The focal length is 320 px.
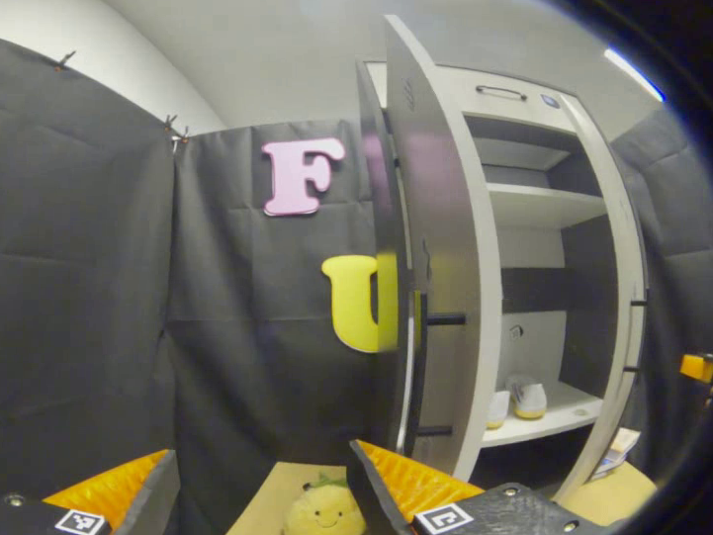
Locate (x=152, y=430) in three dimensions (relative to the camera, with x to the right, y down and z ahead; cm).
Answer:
(-58.5, 57.1, 68.9)

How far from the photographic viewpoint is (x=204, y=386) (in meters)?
0.87

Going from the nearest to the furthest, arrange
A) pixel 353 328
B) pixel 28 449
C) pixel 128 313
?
pixel 28 449
pixel 128 313
pixel 353 328

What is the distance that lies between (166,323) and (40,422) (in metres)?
0.58

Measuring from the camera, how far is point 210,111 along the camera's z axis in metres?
2.18

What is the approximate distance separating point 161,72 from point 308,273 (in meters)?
1.87

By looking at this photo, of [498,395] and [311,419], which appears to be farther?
[311,419]

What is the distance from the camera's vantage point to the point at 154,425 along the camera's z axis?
0.70 meters

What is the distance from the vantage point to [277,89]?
219.7 centimetres

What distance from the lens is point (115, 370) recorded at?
1.983 feet

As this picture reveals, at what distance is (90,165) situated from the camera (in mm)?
585

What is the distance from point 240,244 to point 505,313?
835 millimetres

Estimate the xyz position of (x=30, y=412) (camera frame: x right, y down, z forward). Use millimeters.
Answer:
(-631, 335, 306)

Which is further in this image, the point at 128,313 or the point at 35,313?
the point at 128,313

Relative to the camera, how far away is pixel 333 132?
1.12 metres

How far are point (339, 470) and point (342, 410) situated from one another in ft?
0.83

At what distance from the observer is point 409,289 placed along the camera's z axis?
458mm
